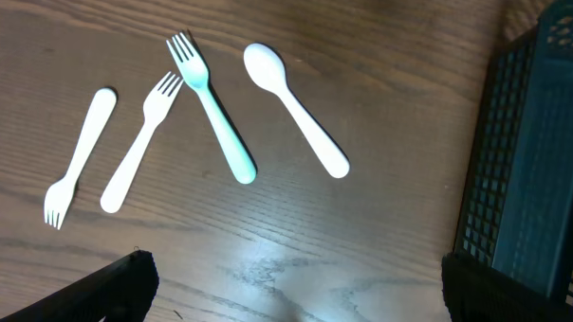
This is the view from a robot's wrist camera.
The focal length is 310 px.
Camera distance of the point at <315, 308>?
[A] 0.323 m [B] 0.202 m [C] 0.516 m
A

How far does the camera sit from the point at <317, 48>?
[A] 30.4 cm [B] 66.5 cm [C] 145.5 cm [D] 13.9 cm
A

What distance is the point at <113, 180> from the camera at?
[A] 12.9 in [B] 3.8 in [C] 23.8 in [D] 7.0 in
A

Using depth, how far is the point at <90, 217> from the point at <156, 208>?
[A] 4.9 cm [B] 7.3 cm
B

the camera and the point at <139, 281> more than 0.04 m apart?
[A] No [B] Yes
B

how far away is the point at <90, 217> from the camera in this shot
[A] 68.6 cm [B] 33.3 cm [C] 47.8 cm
B

